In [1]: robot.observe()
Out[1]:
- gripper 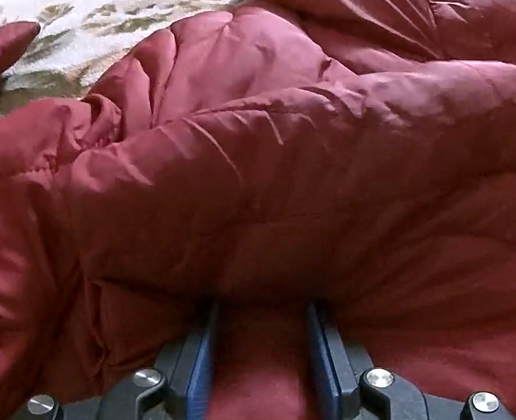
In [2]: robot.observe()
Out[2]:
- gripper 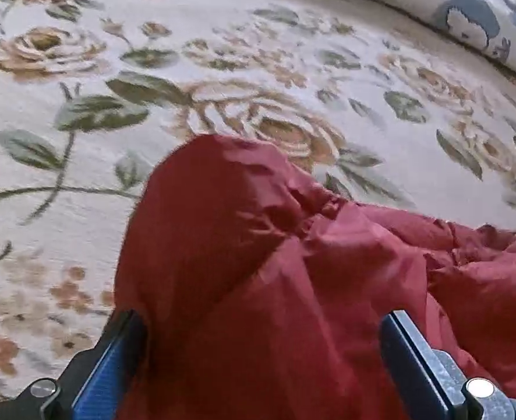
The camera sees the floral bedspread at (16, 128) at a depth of 10.6 in.
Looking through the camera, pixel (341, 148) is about 14.4 in away.
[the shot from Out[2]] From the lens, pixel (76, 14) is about 14.9 in away.
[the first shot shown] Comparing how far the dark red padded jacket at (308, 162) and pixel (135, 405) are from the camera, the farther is the dark red padded jacket at (308, 162).
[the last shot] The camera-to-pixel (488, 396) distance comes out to 2.5 in.
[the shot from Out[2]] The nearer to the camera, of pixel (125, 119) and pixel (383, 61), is pixel (125, 119).
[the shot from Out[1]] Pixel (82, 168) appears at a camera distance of 3.8 in.
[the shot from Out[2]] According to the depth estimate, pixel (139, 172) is 11.3 in from the camera.
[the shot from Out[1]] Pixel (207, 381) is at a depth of 3.5 in.
